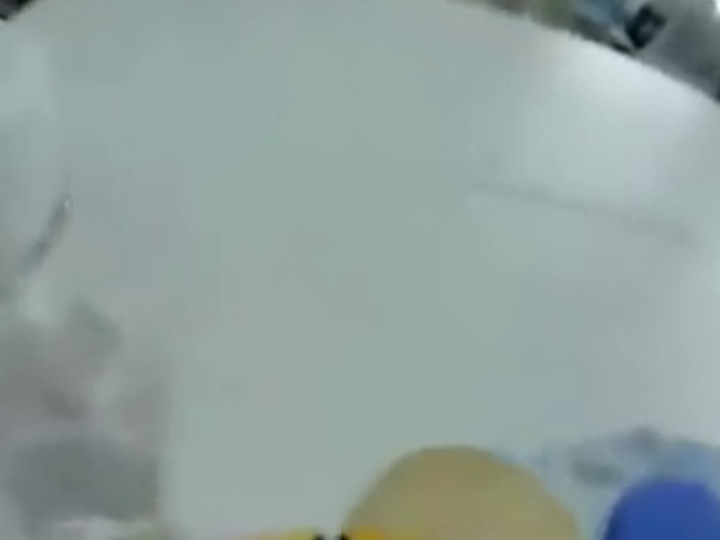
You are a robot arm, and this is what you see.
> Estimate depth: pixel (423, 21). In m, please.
0.673 m
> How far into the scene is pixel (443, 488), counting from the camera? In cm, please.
11.3 cm
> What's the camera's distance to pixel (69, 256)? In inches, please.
9.7 in
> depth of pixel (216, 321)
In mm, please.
241 mm
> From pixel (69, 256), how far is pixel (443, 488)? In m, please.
0.221 m
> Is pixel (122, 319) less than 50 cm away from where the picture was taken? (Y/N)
Y
